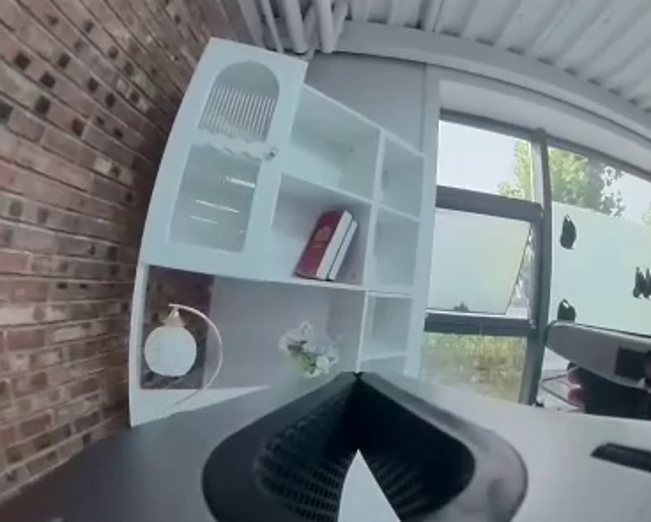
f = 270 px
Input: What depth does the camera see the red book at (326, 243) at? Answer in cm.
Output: around 96 cm
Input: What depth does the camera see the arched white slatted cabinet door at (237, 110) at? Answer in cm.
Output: around 68 cm
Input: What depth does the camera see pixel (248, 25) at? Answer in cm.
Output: around 117 cm
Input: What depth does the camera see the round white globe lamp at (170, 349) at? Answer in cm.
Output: around 63 cm
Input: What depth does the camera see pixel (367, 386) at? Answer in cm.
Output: around 10 cm
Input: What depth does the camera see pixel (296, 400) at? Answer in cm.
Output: around 9 cm
